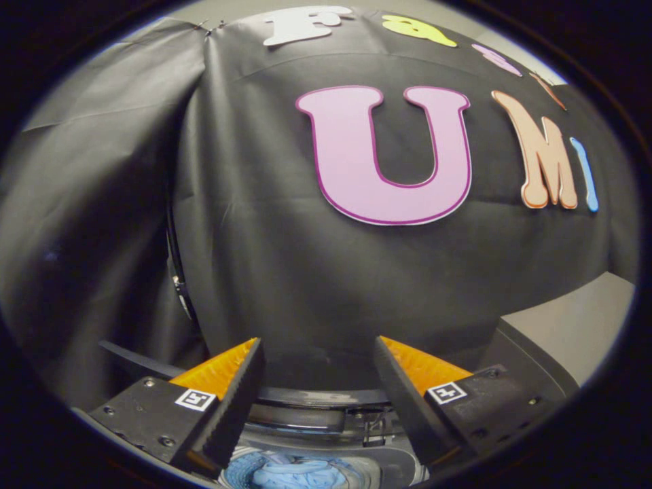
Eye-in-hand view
What's farther from the viewpoint: the surface at (229, 104) or the surface at (461, 360)?
surface at (461, 360)
What's farther from the viewpoint: the surface at (467, 267) or the surface at (396, 375)?
surface at (467, 267)
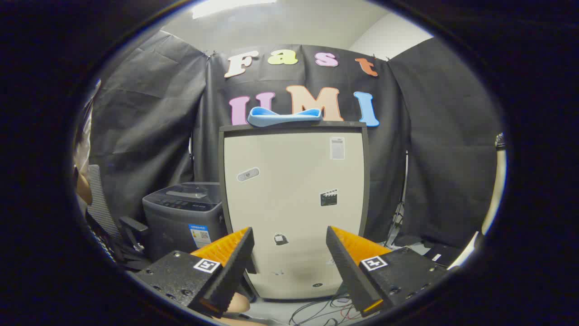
What's farther from the viewpoint: the surface at (334, 61) or the surface at (256, 183)?
surface at (334, 61)
What's farther from the viewpoint: the surface at (381, 184) or the surface at (285, 266)?
surface at (381, 184)
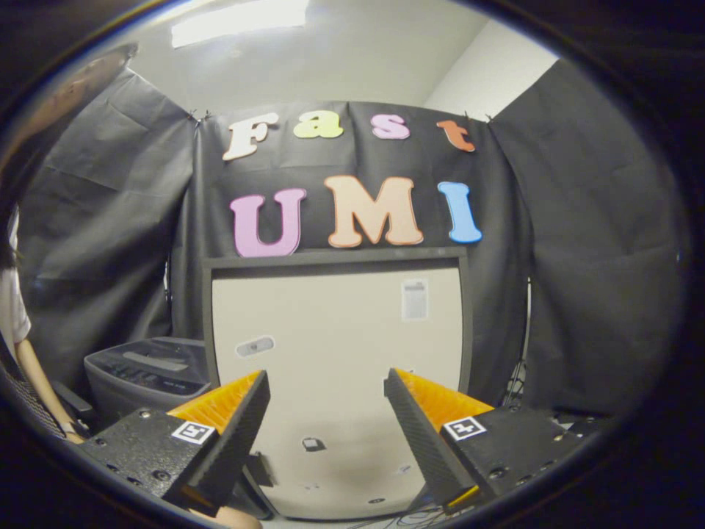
What's farther from the viewpoint: the surface at (181, 256) or the surface at (337, 272)?
surface at (181, 256)
What's farther from the viewpoint: the surface at (312, 123) or the washer at (147, 375)?
surface at (312, 123)
